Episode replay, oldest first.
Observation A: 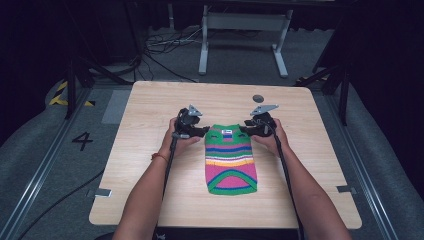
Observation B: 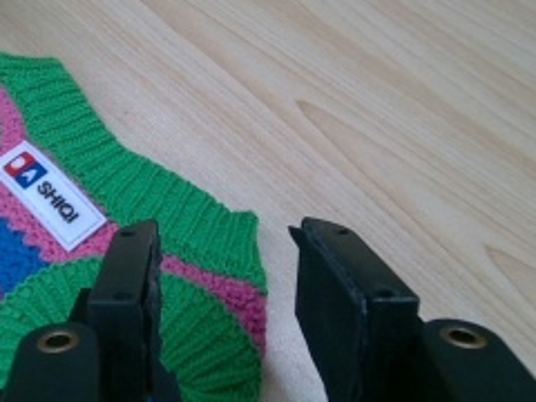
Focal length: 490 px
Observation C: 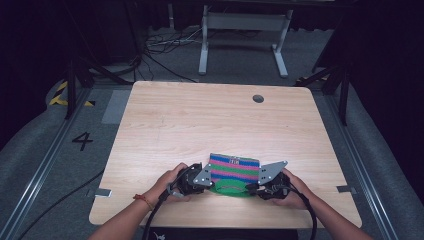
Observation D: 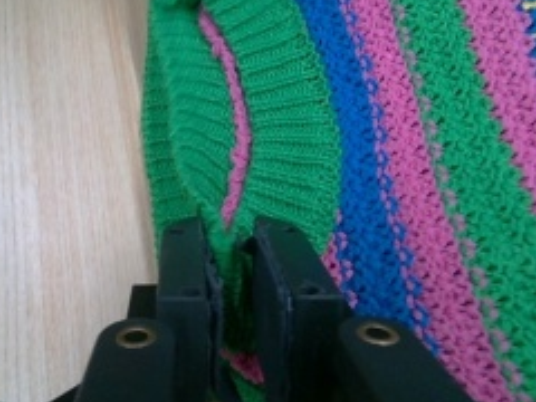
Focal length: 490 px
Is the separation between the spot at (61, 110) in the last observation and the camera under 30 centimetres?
Yes.
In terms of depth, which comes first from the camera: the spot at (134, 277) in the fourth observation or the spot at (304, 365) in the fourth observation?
The spot at (304, 365) in the fourth observation is nearer the lens.
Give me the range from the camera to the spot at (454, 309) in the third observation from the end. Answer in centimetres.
Estimated at 14.4 centimetres.
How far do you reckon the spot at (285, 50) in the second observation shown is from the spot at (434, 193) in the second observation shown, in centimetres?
About 7.7 centimetres apart.
